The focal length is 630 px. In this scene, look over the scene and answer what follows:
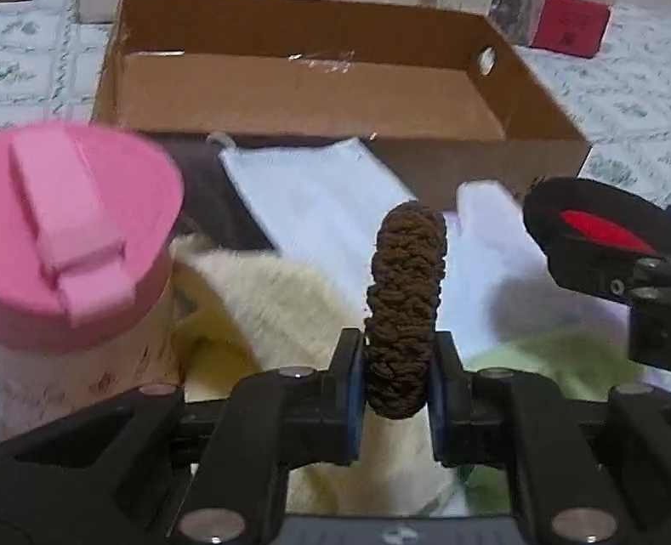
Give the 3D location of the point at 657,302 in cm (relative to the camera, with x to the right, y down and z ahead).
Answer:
(8.4, 1.0, 15.2)

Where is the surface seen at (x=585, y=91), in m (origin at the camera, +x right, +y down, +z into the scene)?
(0.270, -0.193, 0.631)

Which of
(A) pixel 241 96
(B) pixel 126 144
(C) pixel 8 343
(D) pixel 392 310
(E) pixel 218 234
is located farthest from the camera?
(A) pixel 241 96

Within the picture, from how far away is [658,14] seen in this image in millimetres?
960

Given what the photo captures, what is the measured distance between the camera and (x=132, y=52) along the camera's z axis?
513 mm

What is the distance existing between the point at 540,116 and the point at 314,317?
1.102ft

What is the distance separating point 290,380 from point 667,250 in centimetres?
19.1

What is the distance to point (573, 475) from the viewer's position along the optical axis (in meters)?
0.07

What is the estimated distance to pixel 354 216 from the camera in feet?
1.03

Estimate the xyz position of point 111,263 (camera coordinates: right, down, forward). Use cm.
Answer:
(-6.5, -0.1, 17.6)

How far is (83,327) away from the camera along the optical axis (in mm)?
186

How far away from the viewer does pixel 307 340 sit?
0.756 ft

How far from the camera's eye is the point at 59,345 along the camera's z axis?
187 millimetres

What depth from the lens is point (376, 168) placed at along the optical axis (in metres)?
0.35

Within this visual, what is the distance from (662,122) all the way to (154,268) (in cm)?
60.7

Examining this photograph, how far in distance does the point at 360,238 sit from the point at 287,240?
0.121ft

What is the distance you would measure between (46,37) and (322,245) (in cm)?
40.1

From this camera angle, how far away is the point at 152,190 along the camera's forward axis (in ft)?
0.68

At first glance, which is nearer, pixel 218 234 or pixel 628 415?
pixel 628 415

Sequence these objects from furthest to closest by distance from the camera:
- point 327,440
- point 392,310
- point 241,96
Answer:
point 241,96, point 392,310, point 327,440

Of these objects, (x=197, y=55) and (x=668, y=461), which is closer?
(x=668, y=461)

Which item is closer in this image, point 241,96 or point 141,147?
point 141,147

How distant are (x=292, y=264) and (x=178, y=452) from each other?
0.14m
